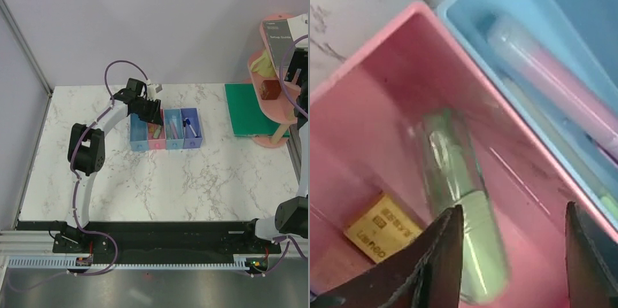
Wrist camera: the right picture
Prompt: How much distance separates the camera from the tiny tan block at pixel (380,224) (meters)? Digits only.
Response: 0.183

Prompt: How far back from the lens is the point at (461,117) (meters)? Digits only.
Response: 0.190

Prompt: Checking: how far is the pastel green marker at pixel (483,249) from my camera right now (meters)? Digits only.
Response: 0.195

